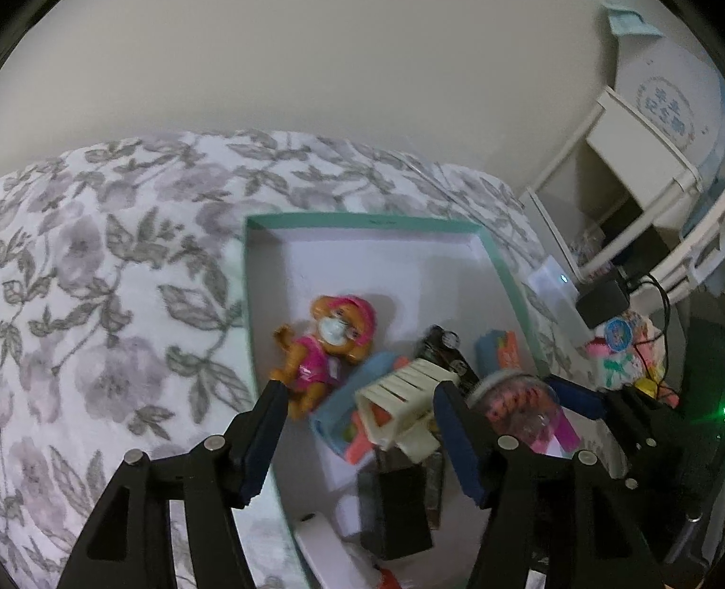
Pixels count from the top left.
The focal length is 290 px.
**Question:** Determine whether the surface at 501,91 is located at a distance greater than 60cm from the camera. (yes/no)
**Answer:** No

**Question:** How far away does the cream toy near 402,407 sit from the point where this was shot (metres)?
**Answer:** 0.13m

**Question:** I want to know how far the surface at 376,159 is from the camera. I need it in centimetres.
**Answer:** 34cm

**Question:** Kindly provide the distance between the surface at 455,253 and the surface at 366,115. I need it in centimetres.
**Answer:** 22cm

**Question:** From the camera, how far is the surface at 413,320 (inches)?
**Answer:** 9in

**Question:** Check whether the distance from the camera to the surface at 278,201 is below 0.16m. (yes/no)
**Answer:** No

